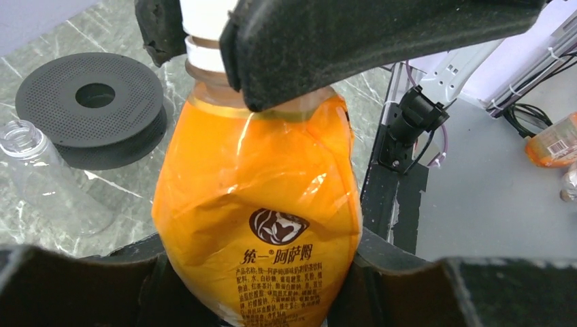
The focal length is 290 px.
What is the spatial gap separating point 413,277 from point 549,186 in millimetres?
905

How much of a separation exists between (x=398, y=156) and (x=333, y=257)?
58.3 centimetres

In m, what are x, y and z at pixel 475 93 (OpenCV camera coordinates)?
(0.531, -0.202, 0.821)

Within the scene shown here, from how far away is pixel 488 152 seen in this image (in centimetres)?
71.1

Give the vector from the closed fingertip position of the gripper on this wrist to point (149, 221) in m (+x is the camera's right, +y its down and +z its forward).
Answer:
(-0.201, 0.066, 0.288)

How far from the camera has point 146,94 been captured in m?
0.480

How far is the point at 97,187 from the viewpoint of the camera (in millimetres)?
447

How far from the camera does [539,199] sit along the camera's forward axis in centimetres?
66.6

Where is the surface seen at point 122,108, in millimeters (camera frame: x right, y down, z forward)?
(-257, -88, 454)

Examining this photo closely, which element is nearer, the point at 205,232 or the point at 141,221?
the point at 205,232

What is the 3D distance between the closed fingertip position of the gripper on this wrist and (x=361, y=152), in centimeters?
49.2

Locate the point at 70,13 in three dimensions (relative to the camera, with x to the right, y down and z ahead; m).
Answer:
(-0.469, -0.326, 0.626)

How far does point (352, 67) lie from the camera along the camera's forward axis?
5.2 centimetres

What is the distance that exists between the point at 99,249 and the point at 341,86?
1.933ft

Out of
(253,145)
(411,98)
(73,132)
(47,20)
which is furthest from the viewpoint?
(47,20)

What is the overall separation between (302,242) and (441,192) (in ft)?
2.026

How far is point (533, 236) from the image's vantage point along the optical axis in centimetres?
60.0

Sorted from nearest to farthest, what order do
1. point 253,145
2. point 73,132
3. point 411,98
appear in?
1. point 253,145
2. point 73,132
3. point 411,98

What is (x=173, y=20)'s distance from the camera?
2.56 inches

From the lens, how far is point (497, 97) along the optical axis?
0.793 metres

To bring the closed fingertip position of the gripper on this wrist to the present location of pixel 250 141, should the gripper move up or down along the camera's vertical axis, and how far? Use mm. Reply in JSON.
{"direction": "up", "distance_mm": 22}

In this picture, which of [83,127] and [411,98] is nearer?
[83,127]

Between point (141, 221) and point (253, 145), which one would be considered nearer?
point (253, 145)

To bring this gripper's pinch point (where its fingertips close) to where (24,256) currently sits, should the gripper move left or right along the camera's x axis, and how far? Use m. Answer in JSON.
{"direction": "left", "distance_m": 0.024}

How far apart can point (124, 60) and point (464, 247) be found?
701 mm

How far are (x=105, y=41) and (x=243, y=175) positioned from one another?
0.716 metres

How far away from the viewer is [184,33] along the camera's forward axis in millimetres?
69
